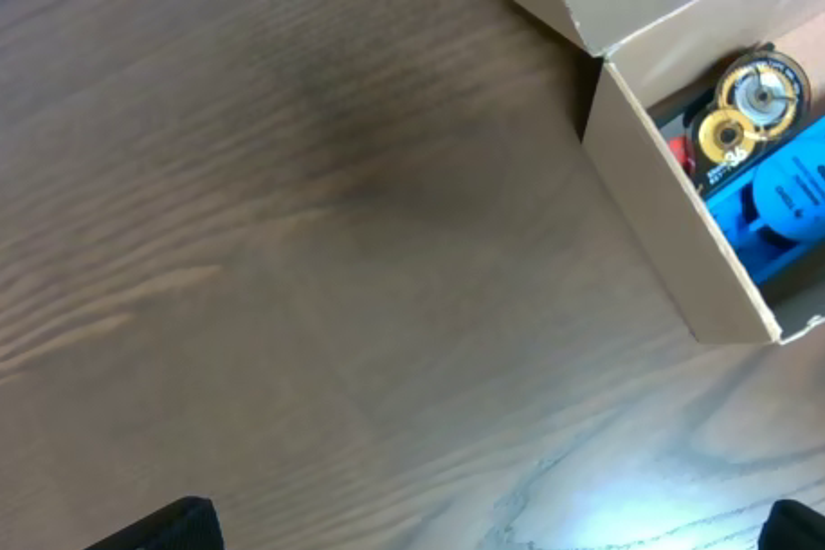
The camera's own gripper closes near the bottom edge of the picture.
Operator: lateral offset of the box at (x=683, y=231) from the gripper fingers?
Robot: Right 89 millimeters
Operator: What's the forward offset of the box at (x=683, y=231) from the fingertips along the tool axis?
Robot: 180 millimeters
